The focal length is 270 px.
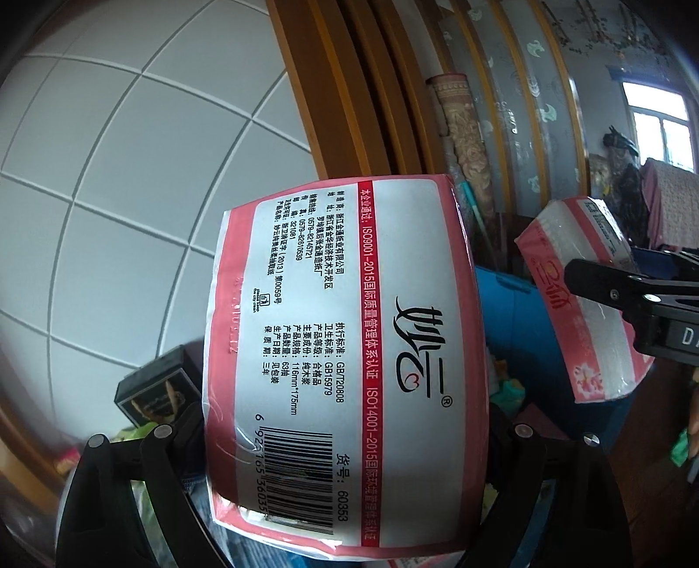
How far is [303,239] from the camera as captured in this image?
0.283 ft

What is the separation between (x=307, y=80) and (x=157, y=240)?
0.626m

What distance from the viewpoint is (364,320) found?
0.074m

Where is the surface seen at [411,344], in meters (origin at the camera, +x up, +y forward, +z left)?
(-0.012, 0.069, -0.018)

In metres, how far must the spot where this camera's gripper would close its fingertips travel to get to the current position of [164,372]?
0.710

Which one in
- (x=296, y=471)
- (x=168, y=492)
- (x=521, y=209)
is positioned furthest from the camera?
(x=521, y=209)

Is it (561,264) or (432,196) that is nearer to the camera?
(432,196)

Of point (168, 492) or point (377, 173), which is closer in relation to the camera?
point (168, 492)

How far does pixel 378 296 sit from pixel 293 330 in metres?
0.026

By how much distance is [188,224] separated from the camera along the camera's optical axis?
2.140ft

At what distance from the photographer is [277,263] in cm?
8.6

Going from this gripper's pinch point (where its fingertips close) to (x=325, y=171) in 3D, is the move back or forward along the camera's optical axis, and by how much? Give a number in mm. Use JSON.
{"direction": "forward", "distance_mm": 586}

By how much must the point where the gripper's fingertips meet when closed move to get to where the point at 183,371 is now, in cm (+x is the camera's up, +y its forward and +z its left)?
(-16.5, 49.5, 44.0)

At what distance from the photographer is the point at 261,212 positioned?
9.5 centimetres

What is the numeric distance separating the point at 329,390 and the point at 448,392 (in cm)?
3.2

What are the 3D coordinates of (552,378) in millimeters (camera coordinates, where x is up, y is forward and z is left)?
(-118, 299, -309)

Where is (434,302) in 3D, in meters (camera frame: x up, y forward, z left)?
(-0.001, 0.071, -0.025)

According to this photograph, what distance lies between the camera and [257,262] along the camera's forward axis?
0.290 ft

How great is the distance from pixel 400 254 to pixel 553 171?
137.0cm

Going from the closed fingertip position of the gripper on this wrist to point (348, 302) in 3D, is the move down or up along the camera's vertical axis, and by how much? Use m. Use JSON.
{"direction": "up", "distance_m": 0.034}

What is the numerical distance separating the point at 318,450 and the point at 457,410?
0.039 metres

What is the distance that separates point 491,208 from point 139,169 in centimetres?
136.1

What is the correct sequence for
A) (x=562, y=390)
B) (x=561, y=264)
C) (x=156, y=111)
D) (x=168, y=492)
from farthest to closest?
(x=156, y=111) → (x=562, y=390) → (x=561, y=264) → (x=168, y=492)

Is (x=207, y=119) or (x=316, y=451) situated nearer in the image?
(x=316, y=451)

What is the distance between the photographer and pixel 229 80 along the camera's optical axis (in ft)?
1.833

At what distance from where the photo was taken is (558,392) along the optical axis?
28.8cm

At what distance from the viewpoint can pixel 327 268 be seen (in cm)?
8.1
